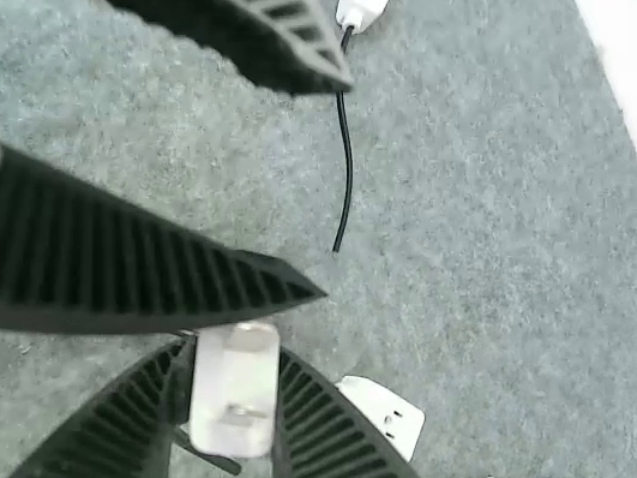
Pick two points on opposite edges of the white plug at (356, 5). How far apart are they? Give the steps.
True size: about 2.8 cm
Endpoints: (338, 5), (386, 5)
Size in pixels = 386 - 338 = 48 px
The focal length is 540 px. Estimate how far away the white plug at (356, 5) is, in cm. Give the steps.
Distance from the camera = focal length * true size / size in pixels = 540 * 2.8 / 48 = 31.5 cm
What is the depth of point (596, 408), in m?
0.369
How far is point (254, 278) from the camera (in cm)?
9.0
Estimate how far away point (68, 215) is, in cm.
7.0
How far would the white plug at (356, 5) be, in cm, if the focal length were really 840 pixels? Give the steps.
Distance from the camera = focal length * true size / size in pixels = 840 * 2.8 / 48 = 49.0 cm
